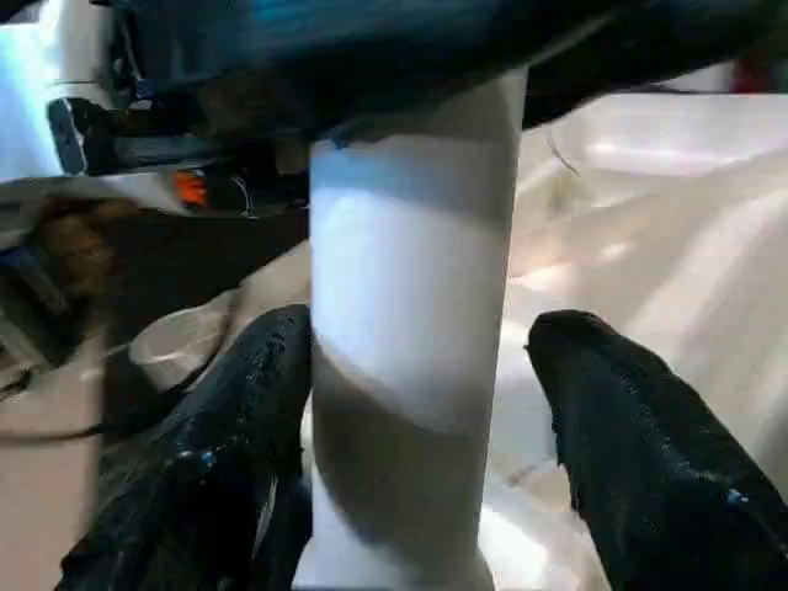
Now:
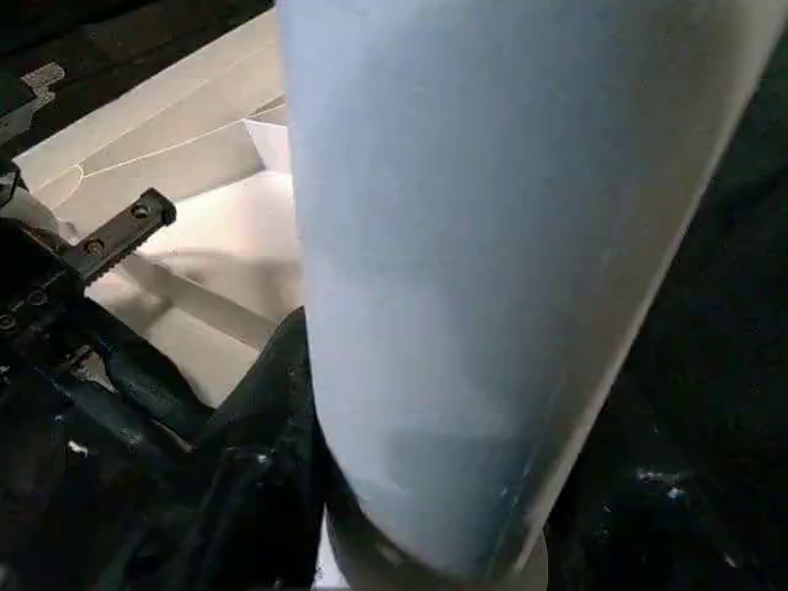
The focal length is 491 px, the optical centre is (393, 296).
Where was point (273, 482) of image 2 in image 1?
on the gripper
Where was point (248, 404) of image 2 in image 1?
on the gripper
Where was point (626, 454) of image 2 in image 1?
on the gripper
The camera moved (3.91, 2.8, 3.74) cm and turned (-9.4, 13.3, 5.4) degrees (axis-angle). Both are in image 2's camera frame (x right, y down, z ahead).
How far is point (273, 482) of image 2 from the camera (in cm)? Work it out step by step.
In image 1: it moves with the camera, so can't triangulate
Estimated depth: about 6.3 cm
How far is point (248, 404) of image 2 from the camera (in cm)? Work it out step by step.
In image 1: it moves with the camera, so can't triangulate
Estimated depth: about 7.0 cm
